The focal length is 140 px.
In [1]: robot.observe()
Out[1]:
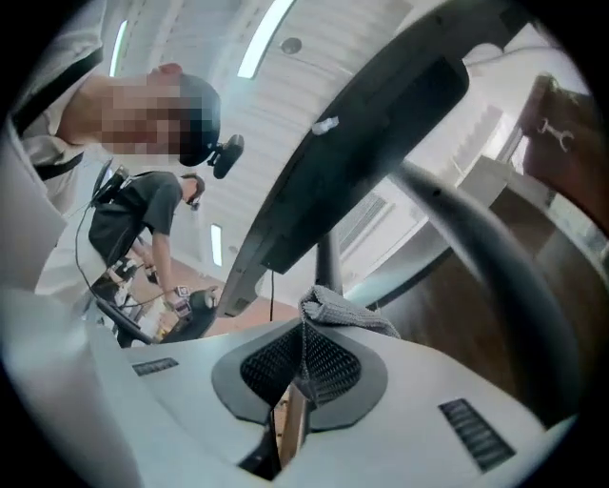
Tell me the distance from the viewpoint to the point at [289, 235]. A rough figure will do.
0.2 meters
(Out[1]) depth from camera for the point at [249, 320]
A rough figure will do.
3.5 meters
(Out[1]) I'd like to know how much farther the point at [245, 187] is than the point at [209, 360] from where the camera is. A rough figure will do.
2.4 meters
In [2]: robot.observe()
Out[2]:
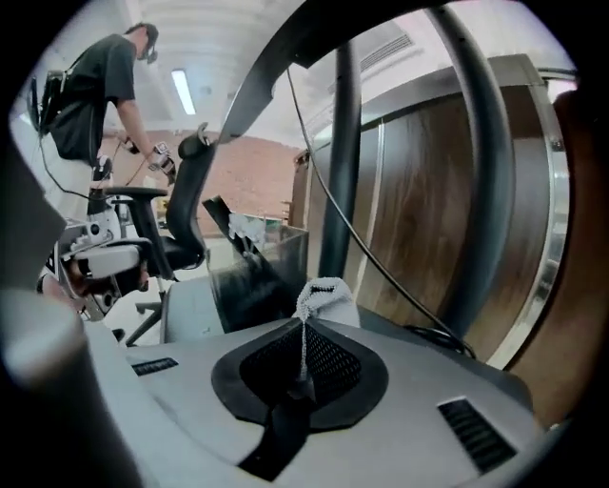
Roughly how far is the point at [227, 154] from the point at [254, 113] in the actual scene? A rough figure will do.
4.0 meters
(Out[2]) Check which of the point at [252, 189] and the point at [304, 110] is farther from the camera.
The point at [252, 189]
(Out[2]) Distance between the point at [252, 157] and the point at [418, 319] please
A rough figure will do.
4.4 meters
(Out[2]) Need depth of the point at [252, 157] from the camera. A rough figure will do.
3.5 meters
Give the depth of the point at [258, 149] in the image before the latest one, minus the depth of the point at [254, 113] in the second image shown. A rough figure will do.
1.7 meters
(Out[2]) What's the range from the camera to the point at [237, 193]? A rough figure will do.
3.6 meters
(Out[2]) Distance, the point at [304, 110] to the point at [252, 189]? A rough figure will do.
2.4 meters
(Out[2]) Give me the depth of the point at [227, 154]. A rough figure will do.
3.2 meters
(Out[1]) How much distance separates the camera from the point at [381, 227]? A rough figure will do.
2.5 meters
